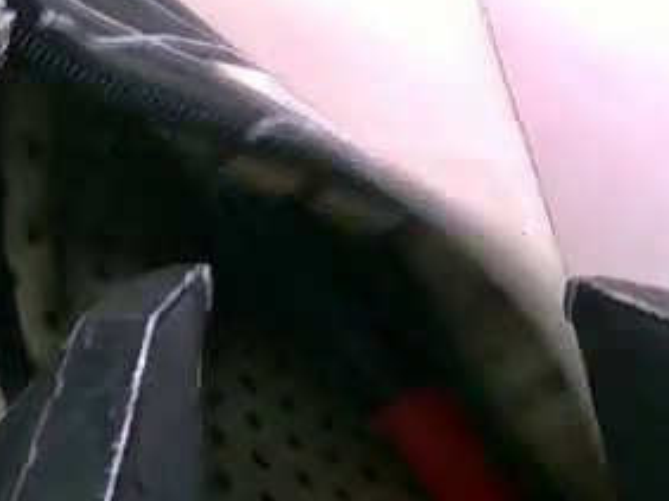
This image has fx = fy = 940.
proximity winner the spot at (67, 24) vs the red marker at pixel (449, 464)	The spot at (67, 24).
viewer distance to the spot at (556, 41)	334 mm.
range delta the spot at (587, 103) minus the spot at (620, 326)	233 mm.
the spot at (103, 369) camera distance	72 mm.
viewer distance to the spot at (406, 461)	210 mm.
